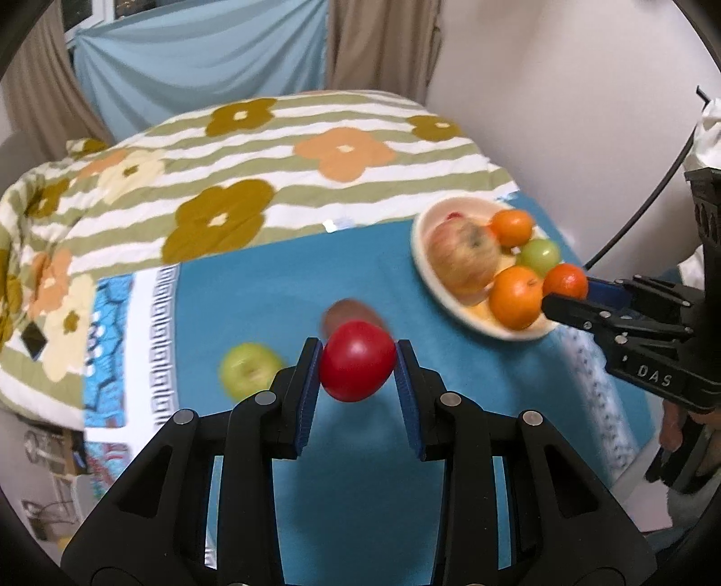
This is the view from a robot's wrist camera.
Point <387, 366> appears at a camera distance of 10.6cm.
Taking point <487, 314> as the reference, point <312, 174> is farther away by 40.5cm.
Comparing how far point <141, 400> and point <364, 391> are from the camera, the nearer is point <364, 391>.
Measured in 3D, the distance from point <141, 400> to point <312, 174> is 62.1cm.
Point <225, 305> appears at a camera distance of 25.0cm.
